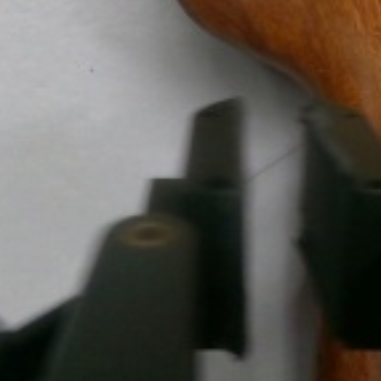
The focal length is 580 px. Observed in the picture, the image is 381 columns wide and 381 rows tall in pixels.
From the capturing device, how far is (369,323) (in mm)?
86

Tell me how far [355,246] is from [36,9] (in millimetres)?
102

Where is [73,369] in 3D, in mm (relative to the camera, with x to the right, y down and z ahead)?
(-12, 18, 59)

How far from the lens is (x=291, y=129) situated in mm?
144

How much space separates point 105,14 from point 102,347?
0.104 metres

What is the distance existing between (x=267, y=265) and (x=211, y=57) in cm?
5.3

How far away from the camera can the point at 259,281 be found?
141 mm

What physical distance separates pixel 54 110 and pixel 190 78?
34mm

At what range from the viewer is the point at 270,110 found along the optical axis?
145 mm

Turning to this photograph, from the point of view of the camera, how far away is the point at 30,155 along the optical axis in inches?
5.61

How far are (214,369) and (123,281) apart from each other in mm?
76

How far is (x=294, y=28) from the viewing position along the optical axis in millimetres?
106

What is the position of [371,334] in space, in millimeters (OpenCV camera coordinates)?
(28, 22, 86)

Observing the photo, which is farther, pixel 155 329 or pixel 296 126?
pixel 296 126

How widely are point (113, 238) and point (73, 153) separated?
66 millimetres

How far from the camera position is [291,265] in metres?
0.142

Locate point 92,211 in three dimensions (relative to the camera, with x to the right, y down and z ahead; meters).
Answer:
(-0.023, 0.005, 0.142)

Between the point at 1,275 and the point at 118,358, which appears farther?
the point at 1,275

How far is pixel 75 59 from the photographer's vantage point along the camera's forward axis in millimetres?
144

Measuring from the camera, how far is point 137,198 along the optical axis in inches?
5.60
